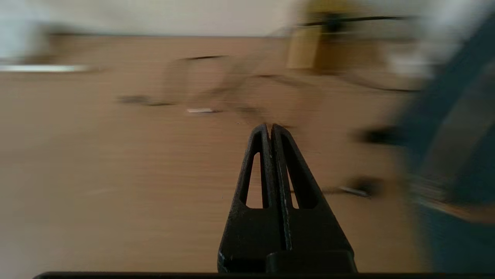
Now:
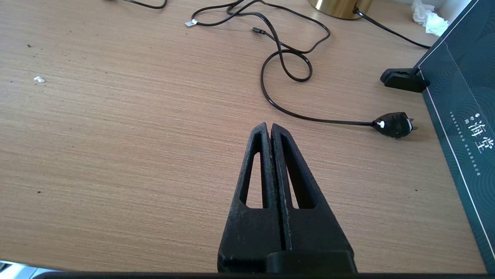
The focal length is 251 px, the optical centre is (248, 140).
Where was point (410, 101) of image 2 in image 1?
[384, 155]
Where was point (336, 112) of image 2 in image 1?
[319, 179]
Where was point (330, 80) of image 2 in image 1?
[314, 147]
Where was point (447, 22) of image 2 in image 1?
[422, 62]
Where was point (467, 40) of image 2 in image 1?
[421, 113]
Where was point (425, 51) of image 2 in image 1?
[402, 94]
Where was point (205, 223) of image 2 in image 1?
out of view
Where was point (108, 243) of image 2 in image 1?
out of view
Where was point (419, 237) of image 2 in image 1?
out of view
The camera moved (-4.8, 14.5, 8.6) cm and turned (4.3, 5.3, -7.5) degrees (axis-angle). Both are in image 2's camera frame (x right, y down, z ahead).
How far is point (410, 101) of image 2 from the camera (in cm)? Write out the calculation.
In image 1: (384, 155)
Lens distortion: small
Corrected for the turn = (384, 155) rotated by (-4.3, -5.3, 7.5) degrees = (352, 189)
Shift in y = 189 - 101 = 88 px
Pixels from centre = 189 - 140 = 49 px
Depth = (focal length · move down - pixels from centre · move ahead) / shift = (251 · 14.5 - 49 · 8.6) / 88 = (3639.5 - 421.4) / 88 = 3218.1 / 88 = 36.6 cm
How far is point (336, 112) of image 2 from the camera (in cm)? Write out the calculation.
In image 1: (319, 179)
Lens distortion: small
Corrected for the turn = (319, 179) rotated by (-4.3, -5.3, 7.5) degrees = (289, 205)
Shift in y = 205 - 112 = 93 px
Pixels from centre = 205 - 140 = 65 px
Depth = (focal length · move down - pixels from centre · move ahead) / shift = (251 · 14.5 - 65 · 8.6) / 93 = (3639.5 - 559) / 93 = 3080.5 / 93 = 33.1 cm
